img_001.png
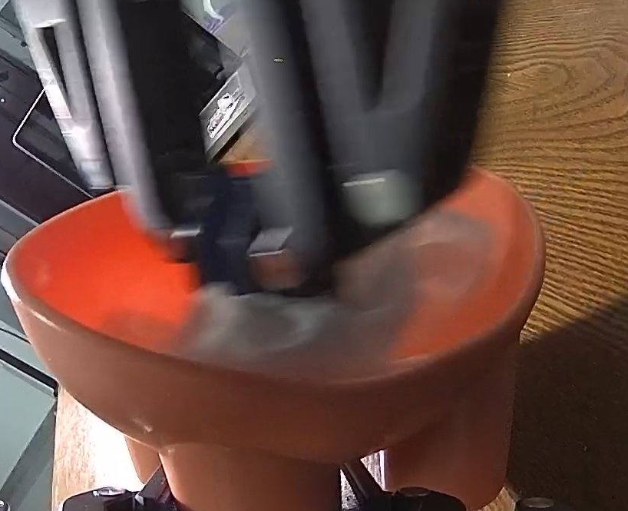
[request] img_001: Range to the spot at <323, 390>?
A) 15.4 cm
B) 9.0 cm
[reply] B
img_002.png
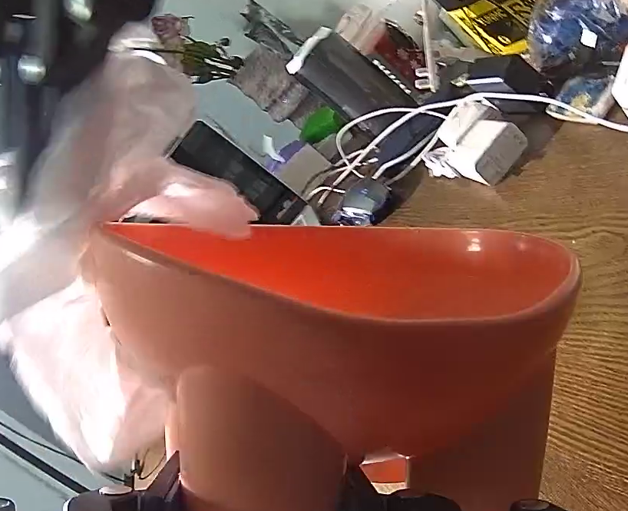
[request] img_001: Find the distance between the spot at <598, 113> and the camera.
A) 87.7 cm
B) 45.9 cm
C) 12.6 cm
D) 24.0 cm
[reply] D
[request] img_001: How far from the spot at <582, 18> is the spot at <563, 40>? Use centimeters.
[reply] 1.9 cm.
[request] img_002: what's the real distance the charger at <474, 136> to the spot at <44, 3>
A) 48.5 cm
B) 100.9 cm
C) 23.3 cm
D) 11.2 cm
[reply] A
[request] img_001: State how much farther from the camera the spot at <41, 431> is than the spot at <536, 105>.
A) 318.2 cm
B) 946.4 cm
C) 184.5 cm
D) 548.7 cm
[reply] A
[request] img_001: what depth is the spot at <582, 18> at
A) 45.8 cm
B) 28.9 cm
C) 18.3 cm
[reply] B
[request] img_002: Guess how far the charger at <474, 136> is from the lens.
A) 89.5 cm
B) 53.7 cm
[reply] B
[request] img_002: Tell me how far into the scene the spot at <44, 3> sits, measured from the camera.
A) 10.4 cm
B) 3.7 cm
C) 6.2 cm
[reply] A
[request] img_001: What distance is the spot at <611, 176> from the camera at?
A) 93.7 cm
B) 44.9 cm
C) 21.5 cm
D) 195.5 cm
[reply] C
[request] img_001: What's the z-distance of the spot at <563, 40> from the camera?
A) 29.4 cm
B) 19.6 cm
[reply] A
